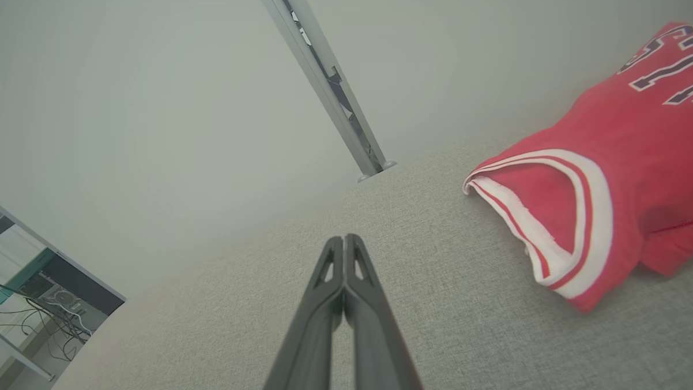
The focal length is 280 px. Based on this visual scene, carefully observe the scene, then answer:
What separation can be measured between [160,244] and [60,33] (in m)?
0.56

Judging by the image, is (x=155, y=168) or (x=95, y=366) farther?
(x=155, y=168)

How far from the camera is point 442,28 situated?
1.979 ft

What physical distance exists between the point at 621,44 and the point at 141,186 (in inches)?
46.88

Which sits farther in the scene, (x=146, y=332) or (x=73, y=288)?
(x=73, y=288)

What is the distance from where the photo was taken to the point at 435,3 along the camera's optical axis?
58.3cm

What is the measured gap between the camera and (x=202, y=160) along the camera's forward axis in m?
0.73

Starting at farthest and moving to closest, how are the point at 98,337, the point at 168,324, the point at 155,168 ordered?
the point at 155,168 → the point at 98,337 → the point at 168,324

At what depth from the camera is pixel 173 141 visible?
27.71 inches

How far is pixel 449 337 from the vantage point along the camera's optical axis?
0.18 m

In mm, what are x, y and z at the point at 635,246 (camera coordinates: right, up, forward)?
(149, -26, 141)

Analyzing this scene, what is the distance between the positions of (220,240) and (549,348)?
0.86 meters

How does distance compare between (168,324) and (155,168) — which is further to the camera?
(155,168)

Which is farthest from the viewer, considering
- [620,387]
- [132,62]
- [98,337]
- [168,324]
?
[132,62]

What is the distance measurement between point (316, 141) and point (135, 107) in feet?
1.41

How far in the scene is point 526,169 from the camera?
233 mm

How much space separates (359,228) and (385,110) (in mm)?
430

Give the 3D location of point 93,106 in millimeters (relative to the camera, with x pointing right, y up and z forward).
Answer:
(-596, 209, 656)

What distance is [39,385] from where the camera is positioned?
1315mm

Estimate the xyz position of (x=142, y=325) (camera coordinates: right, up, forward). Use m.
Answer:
(-0.335, -0.212, 0.433)

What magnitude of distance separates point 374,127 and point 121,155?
25.48 inches

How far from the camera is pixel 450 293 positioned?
20.8cm

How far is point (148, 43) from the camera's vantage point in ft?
1.98
